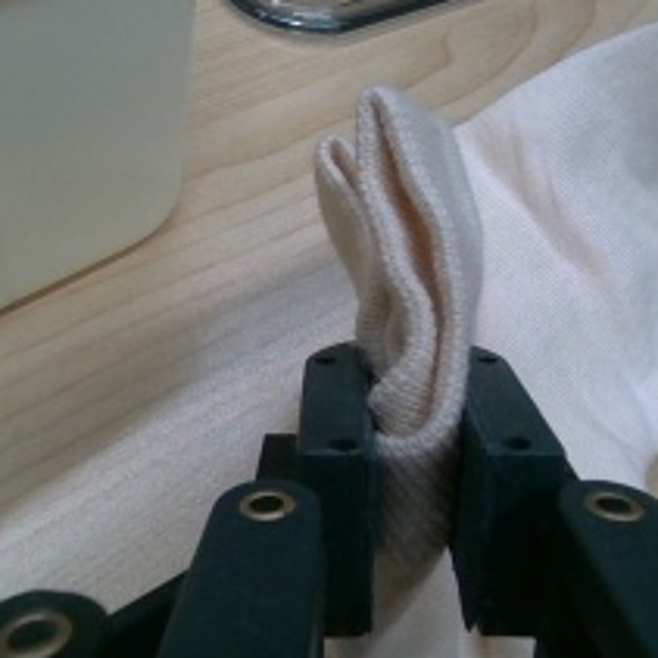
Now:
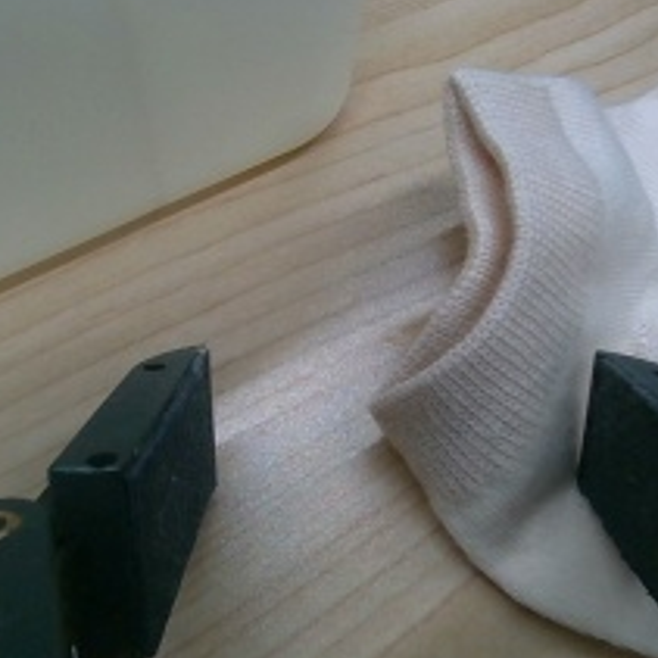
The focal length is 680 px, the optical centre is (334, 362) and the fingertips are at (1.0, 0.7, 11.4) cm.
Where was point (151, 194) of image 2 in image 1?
[4, 294]
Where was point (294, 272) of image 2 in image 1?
[136, 355]
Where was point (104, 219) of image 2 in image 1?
out of view
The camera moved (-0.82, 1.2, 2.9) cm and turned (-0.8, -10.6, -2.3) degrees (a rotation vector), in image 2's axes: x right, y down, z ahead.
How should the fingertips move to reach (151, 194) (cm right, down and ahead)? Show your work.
Match in image 1: (4, 294)
Lens distortion: small
Without the rotation = (4, 294) rotated by (0.8, 10.6, 2.3) degrees = (151, 279)
Disparity in y = 279 − 194 = 85 px
Pixels from centre = 279 − 362 = -83 px
Depth = (focal length × move down − pixels from centre × move ahead) / disparity = (680 × 1.2 − (-83) × 2.9) / 85 = (816 − (-240.7)) / 85 = 1056.7 / 85 = 12.4 cm
Right of the camera = (x − centre x) × depth / focal length = (151 − 334) × 12.4 / 680 = -3.3 cm
Down from the camera = (y − centre y) × depth / focal length = (194 − 362) × 12.4 / 680 = -3.1 cm
Offset = (right, down, depth) − fingertips = (-3.3, -3.1, 12.4) − (1.0, 0.7, 11.4) = (-4.3, -3.8, 1.0) cm
If I closed now, would that point be between the fingertips? no
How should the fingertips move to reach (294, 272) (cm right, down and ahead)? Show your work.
Match in image 1: (136, 355)
Lens distortion: small
Without the rotation = (136, 355) rotated by (0.8, 10.6, 2.3) degrees = (267, 341)
Disparity in y = 341 − 272 = 69 px
Pixels from centre = 341 − 362 = -21 px
Depth = (focal length × move down − pixels from centre × move ahead) / disparity = (680 × 1.2 − (-21) × 2.9) / 69 = (816 − (-60.9)) / 69 = 876.9 / 69 = 12.7 cm
Right of the camera = (x − centre x) × depth / focal length = (294 − 334) × 12.7 / 680 = -0.7 cm
Down from the camera = (y − centre y) × depth / focal length = (272 − 362) × 12.7 / 680 = -1.7 cm
Offset = (right, down, depth) − fingertips = (-0.7, -1.7, 12.7) − (1.0, 0.7, 11.4) = (-1.7, -2.4, 1.3) cm
If I closed now, would that point be between the fingertips? no
